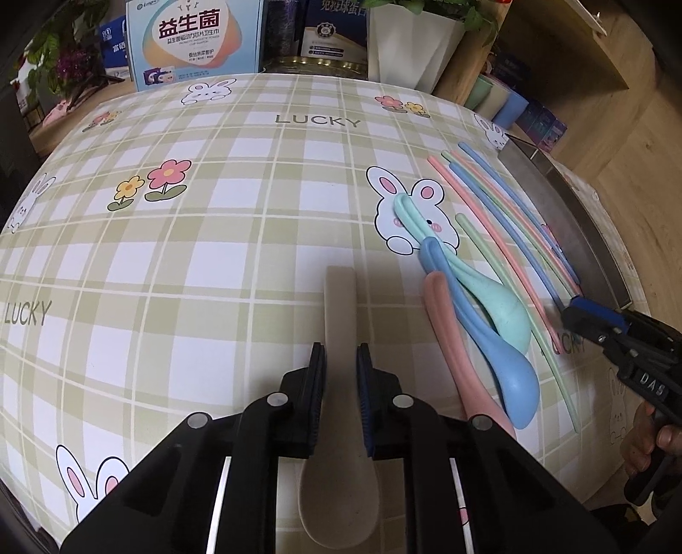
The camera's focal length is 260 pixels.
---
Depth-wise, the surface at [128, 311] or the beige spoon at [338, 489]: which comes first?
beige spoon at [338, 489]

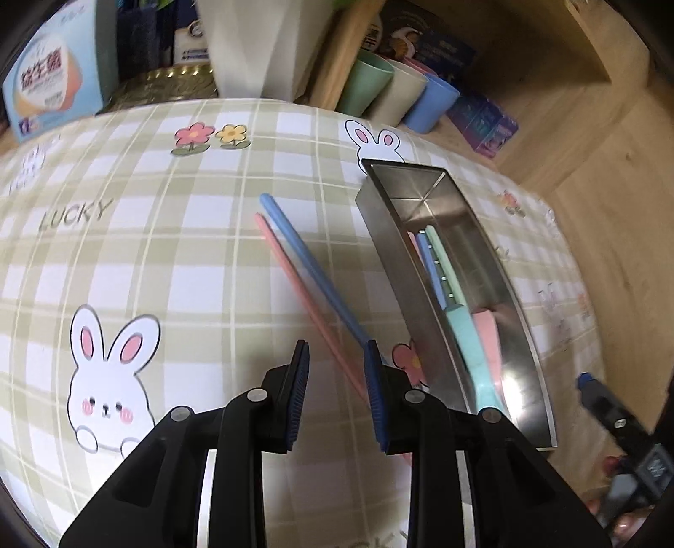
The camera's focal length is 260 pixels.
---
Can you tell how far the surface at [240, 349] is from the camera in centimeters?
13.7

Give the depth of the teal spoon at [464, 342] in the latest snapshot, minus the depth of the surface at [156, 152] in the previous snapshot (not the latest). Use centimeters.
-2.4

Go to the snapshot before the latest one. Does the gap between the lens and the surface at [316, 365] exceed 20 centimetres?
no

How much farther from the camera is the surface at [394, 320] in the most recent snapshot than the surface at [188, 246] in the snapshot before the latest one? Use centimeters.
3.1

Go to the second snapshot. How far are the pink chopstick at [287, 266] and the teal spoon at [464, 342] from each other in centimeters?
13.1

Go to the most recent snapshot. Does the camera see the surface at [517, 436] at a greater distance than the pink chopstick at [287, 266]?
no

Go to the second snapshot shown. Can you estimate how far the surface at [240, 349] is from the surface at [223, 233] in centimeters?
8.0

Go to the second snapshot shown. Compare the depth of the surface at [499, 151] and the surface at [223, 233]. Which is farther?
surface at [499, 151]

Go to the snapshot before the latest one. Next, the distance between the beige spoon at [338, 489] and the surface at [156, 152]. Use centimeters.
28.9

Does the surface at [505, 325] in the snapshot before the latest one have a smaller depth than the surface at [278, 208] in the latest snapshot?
yes

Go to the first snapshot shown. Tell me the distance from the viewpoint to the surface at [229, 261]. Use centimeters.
14.6

